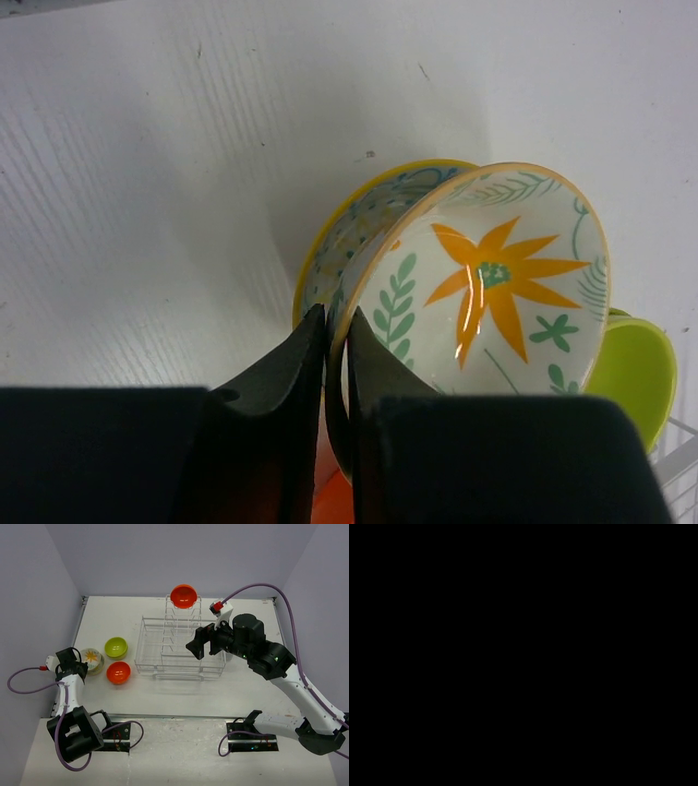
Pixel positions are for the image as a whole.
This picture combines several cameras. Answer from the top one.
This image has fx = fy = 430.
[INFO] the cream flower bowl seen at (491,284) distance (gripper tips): 0.083m
